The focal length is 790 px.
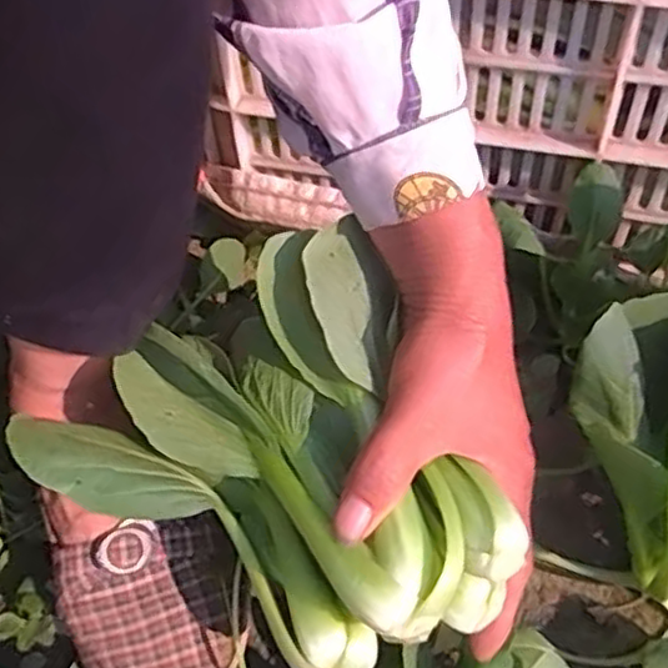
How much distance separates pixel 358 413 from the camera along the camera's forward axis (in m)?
0.310

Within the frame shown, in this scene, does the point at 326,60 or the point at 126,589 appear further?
the point at 126,589

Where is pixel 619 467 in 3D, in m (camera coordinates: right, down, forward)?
(0.119, 0.056, 0.326)

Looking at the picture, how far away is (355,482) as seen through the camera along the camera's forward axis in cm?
28.4

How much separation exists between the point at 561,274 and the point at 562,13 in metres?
0.140

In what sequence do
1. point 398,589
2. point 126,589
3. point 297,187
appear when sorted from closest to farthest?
point 398,589 → point 126,589 → point 297,187

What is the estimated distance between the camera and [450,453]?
0.982 feet

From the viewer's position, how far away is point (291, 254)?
34.3 centimetres

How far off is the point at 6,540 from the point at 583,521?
0.323m

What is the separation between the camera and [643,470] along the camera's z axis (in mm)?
312

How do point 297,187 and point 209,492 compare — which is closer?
point 209,492

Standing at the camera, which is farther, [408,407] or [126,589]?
[126,589]

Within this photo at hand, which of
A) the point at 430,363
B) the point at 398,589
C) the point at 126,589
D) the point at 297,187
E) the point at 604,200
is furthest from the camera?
the point at 297,187

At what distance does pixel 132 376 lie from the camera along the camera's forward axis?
0.341 metres

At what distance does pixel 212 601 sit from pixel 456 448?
156 millimetres

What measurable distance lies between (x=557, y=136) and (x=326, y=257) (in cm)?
19.8

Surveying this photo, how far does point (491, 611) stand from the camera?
302 millimetres

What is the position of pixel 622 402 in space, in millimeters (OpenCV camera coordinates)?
(127, 30, 344)

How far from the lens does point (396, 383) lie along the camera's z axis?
0.303 m

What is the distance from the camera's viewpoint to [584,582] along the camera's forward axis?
402mm

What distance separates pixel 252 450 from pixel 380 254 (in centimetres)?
10.1

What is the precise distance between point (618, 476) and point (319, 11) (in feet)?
0.738

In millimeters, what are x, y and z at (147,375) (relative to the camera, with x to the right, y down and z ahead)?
(-82, 18, 347)
